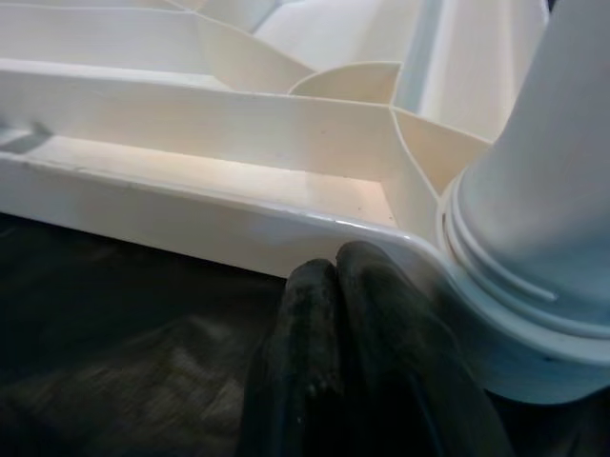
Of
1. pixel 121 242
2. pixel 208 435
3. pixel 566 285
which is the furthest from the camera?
pixel 121 242

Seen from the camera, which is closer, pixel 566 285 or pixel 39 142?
pixel 566 285

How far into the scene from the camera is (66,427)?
105 mm

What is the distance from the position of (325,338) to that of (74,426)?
88mm

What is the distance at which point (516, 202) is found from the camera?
0.07 meters

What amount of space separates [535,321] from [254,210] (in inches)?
2.72

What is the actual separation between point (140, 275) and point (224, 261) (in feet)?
0.12

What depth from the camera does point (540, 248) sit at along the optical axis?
0.226 feet

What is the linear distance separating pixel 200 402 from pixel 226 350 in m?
0.01

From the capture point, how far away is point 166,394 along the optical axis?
0.353 feet

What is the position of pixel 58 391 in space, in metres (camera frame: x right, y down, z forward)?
(-0.072, 0.049, 0.110)

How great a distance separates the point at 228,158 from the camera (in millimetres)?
169

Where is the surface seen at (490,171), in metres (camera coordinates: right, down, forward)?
(0.037, -0.011, 0.079)

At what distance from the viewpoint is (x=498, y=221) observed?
7.7cm

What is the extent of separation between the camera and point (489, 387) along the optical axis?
0.312 feet

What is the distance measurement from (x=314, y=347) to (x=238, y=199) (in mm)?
55

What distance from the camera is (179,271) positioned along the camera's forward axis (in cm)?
13.3

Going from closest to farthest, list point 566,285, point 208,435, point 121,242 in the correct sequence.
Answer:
point 566,285 < point 208,435 < point 121,242

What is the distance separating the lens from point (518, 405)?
0.10 m

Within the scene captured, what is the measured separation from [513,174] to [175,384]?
10.1cm

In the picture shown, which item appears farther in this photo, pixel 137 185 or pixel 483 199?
pixel 137 185

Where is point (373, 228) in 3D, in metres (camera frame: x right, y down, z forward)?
(0.016, 0.001, 0.093)

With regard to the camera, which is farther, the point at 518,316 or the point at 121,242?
the point at 121,242
